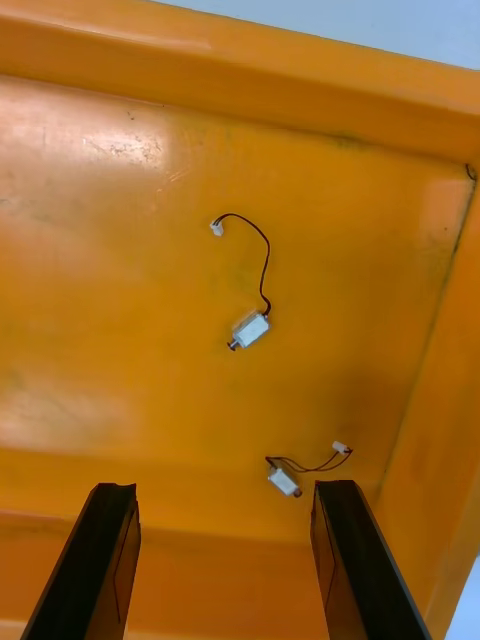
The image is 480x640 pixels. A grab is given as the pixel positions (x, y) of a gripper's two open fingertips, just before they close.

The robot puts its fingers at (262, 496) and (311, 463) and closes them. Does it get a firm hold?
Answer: Yes

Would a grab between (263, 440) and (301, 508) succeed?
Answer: No

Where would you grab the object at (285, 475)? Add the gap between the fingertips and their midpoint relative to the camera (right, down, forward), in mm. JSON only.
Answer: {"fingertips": [[268, 494], [305, 464]], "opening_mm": 33, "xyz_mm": [38, 113, 262]}

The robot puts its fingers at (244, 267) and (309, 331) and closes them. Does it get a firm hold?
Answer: No

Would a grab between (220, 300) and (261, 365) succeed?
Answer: Yes

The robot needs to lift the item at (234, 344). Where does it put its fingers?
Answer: [[230, 309], [263, 351]]

